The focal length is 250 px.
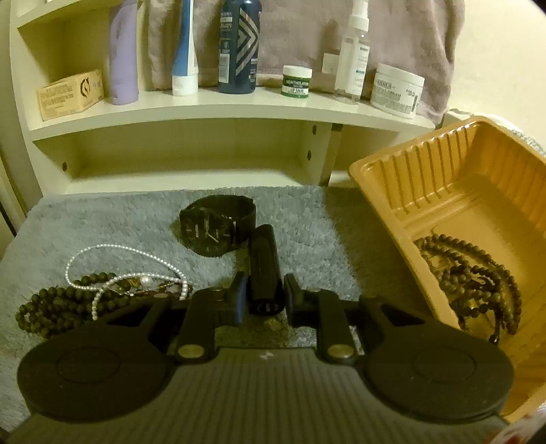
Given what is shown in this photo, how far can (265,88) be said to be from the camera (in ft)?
0.88

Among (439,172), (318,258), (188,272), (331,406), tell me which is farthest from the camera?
(439,172)

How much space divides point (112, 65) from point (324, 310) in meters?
0.27

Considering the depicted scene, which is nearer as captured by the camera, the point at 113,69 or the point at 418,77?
the point at 113,69

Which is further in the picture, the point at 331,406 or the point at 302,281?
the point at 302,281

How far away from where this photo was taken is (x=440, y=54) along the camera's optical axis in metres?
0.25

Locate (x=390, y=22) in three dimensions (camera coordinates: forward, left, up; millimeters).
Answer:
(227, -159, 250)

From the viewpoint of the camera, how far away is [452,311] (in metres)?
0.12

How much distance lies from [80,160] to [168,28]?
220 mm

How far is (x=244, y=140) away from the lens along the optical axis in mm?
325

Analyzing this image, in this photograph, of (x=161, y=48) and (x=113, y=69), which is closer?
(x=113, y=69)

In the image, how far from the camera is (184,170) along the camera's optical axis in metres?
0.30

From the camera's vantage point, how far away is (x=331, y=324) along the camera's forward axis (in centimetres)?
7.3

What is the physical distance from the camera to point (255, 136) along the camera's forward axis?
0.33m

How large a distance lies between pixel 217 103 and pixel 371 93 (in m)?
0.20

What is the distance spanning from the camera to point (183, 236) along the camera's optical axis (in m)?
0.20

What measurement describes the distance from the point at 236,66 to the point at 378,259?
0.749ft

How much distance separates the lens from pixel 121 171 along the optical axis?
0.30 metres

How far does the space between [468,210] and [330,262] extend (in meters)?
0.18

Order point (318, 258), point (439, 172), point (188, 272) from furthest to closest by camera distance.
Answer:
1. point (439, 172)
2. point (318, 258)
3. point (188, 272)

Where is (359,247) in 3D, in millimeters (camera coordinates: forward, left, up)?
(219, -84, -28)

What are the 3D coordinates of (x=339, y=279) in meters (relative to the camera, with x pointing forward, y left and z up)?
(0.190, -0.057, -0.049)

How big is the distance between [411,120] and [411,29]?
0.14 m
